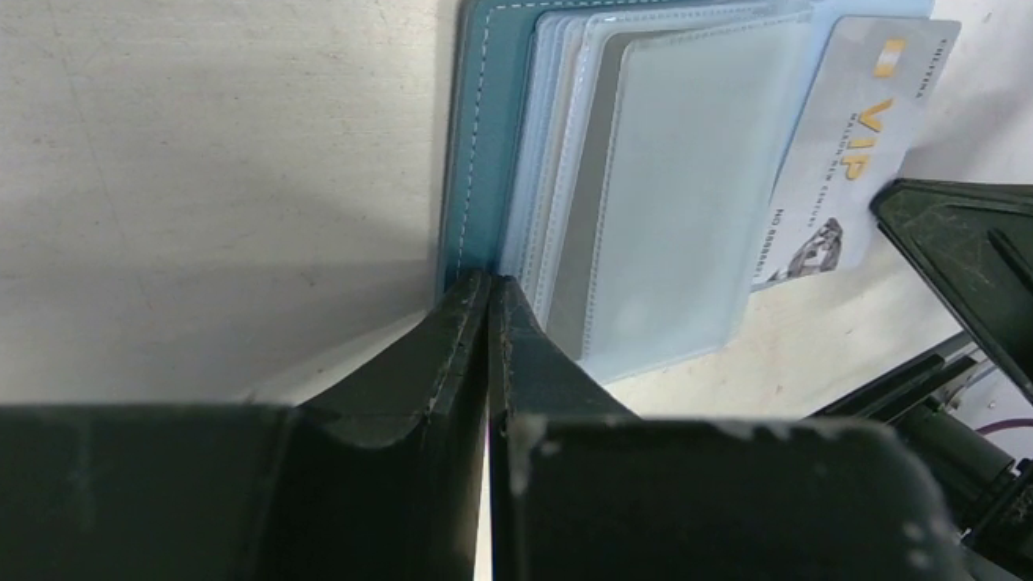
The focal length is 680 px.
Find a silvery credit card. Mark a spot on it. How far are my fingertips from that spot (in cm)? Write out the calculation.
Where the fingertips would meet: pixel (487, 289), depth ≈ 14.9 cm
Silvery credit card: pixel (860, 123), depth ≈ 19.9 cm
Forward = object depth - fingertip depth = 19.9 - 14.9 = 5.0 cm
Right of the fingertips ≈ 10.8 cm
Down from the fingertips ≈ -4.3 cm
Straight-line distance = √(forward² + right² + down²) = √(5.0² + 10.8² + (-4.3)²) = 12.7 cm
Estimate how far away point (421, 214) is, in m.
0.137
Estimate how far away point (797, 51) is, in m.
0.158
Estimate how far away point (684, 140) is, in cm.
15.1
